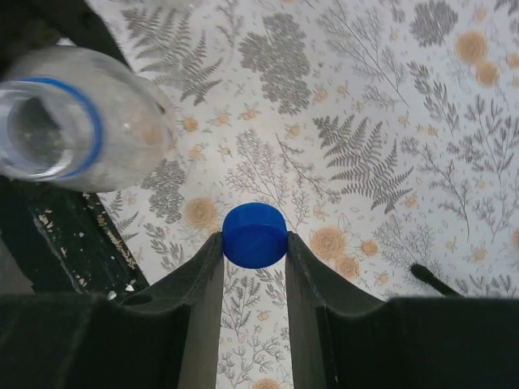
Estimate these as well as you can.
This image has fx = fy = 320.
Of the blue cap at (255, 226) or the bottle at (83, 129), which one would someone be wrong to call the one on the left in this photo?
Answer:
The blue cap
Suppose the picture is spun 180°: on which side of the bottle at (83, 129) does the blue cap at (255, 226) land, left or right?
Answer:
Left
